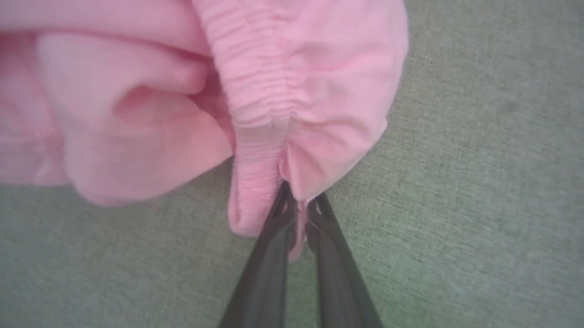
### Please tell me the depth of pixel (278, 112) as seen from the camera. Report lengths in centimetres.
6.7 centimetres.

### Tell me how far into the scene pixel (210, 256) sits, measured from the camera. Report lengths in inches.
4.0 inches.

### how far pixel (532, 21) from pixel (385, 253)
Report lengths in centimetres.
13.8 centimetres.

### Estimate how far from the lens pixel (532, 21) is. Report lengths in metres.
0.106 metres.

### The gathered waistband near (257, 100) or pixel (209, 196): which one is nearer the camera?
The gathered waistband near (257, 100).

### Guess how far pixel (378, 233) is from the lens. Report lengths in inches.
3.8 inches.

